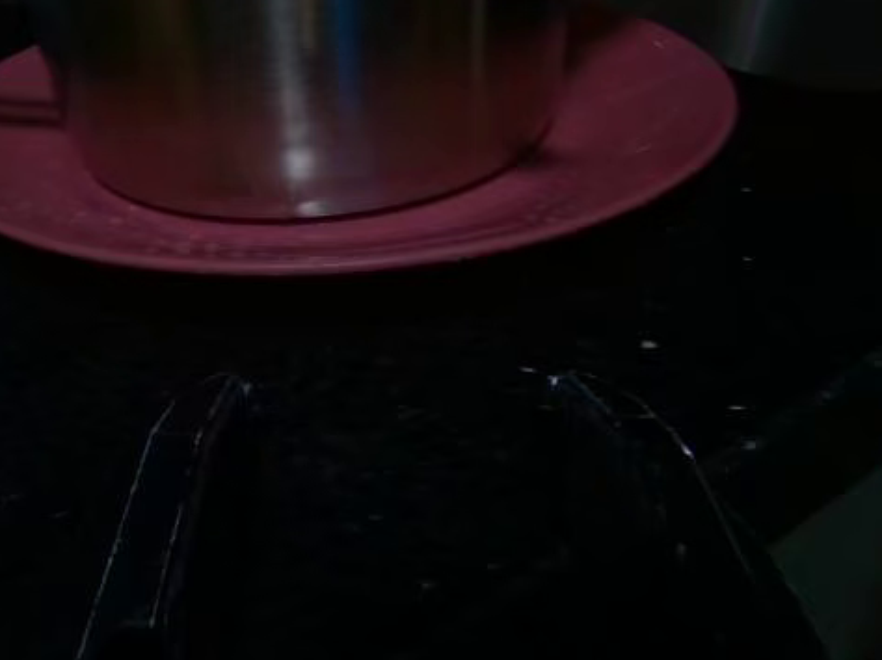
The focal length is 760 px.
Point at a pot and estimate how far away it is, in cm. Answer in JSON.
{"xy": [294, 47], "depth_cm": 16.3}
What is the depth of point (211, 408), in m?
0.088
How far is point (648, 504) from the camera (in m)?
0.072
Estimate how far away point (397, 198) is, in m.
0.182
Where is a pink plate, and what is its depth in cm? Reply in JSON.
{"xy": [646, 116], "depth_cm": 16.9}
